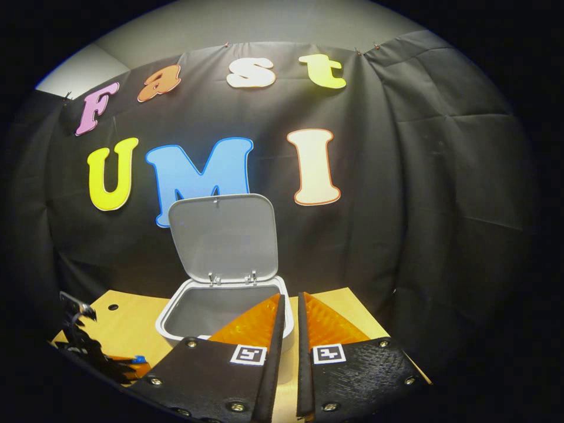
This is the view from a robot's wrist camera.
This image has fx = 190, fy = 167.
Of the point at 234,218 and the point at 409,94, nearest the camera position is the point at 234,218.
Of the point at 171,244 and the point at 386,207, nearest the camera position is the point at 171,244.
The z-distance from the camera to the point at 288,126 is 62.0 cm.
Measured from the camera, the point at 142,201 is 52.9 cm away.
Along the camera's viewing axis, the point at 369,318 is 50.2 cm out.
